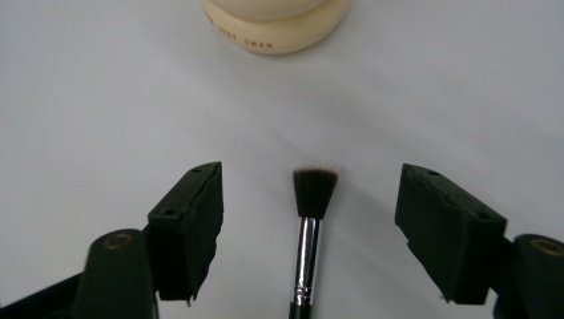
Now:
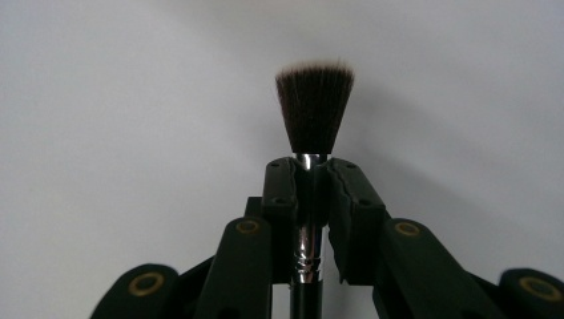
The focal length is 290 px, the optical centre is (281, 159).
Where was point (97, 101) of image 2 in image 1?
[130, 141]
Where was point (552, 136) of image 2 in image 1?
[493, 174]
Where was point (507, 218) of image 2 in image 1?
hidden
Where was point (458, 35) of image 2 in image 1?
[421, 97]
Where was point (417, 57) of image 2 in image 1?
[391, 113]
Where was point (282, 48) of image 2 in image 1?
[287, 103]
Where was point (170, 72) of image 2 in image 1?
[195, 119]
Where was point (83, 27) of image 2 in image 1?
[120, 80]
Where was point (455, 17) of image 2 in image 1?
[419, 84]
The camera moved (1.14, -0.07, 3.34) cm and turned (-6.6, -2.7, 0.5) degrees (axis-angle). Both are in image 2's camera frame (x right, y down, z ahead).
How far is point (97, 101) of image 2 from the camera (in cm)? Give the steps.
Same point in image 1: (130, 141)
Lens distortion: small
Without the rotation = (130, 141) rotated by (6.6, 2.7, -0.5) degrees = (145, 109)
Parallax in x = 145 - 97 = 48 px
Pixels from centre = 145 - 281 = -136 px
Depth = (focal length × move right - pixels from centre × move ahead) / parallax = (290 × 1.14 - (-136) × 3.34) / 48 = (330.6 - (-454.24)) / 48 = 784.84 / 48 = 16.4 cm
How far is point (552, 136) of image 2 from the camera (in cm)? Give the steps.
Same point in image 1: (493, 174)
Lens distortion: small
Without the rotation = (493, 174) rotated by (6.6, 2.7, -0.5) degrees = (515, 139)
Parallax in x = 515 - 552 = -37 px
Pixels from centre = 515 - 281 = 234 px
Depth = (focal length × move right - pixels from centre × move ahead) / parallax = (290 × 1.14 - 234 × 3.34) / (-37) = (330.6 - 781.56) / (-37) = -450.96 / (-37) = 12.2 cm
